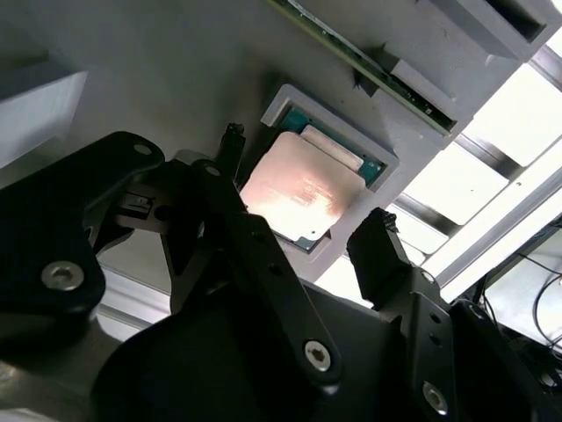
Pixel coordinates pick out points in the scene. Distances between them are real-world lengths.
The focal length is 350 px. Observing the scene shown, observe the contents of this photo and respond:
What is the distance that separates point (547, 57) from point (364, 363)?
0.474 ft

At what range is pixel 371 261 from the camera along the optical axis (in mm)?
132

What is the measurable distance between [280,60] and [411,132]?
0.202 feet

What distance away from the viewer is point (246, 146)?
0.152 meters

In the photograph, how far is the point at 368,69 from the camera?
11.2 centimetres

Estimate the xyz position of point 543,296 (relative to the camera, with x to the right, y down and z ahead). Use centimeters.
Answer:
(90.9, 30.1, 118.7)

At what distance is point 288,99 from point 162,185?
5.8cm

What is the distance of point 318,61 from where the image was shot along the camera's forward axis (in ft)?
0.436

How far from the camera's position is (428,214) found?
7.07 inches

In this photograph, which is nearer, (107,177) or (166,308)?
(107,177)

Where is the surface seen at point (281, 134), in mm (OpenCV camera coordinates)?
(1, -29, 135)

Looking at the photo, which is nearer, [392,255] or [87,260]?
[87,260]

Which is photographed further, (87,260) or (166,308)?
(166,308)

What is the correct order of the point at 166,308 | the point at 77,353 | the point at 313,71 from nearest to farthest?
the point at 77,353
the point at 313,71
the point at 166,308

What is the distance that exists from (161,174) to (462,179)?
13.9cm

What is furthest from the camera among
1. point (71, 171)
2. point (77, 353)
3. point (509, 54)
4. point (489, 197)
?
point (489, 197)

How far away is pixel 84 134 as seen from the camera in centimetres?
15.1

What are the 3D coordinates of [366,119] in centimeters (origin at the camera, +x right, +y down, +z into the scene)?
(3.6, -3.7, 14.4)

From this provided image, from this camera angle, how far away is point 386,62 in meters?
0.123

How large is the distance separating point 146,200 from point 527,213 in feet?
0.597

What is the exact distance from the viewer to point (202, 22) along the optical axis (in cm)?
12.7

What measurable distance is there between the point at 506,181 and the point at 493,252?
0.044m

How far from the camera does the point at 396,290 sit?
0.116 meters
